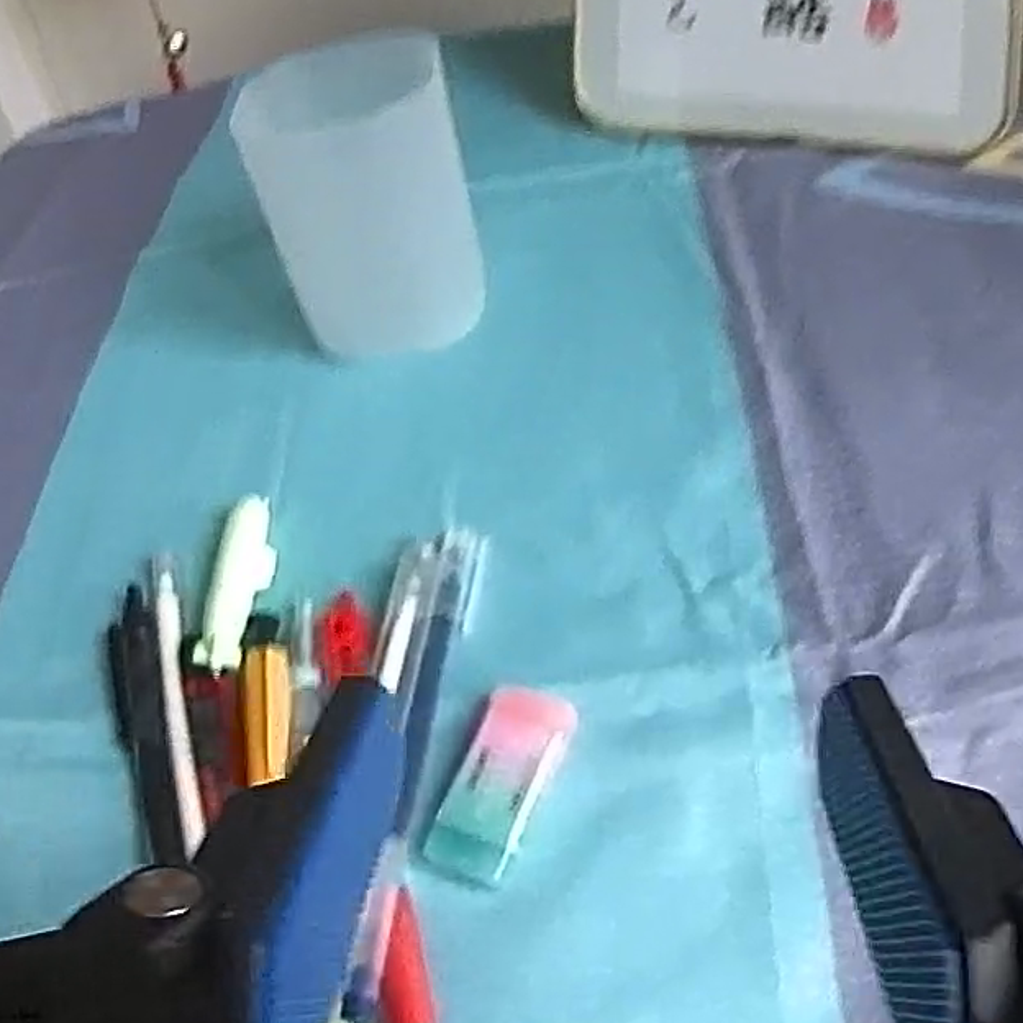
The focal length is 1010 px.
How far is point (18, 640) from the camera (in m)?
0.28
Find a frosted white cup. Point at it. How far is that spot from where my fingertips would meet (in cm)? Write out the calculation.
Where the fingertips would meet: pixel (617, 714), depth ≈ 12.9 cm
Frosted white cup: pixel (348, 141), depth ≈ 28.5 cm
Ahead = object depth - fingertip depth = 28.5 - 12.9 = 15.6 cm
Right of the fingertips ≈ -7.9 cm
Down from the fingertips ≈ -12.4 cm
Straight-line distance = sqrt(ahead^2 + right^2 + down^2) = sqrt(15.6^2 + (-7.9)^2 + (-12.4)^2) = 21.4 cm
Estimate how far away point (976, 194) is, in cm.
37.7
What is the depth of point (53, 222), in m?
0.46
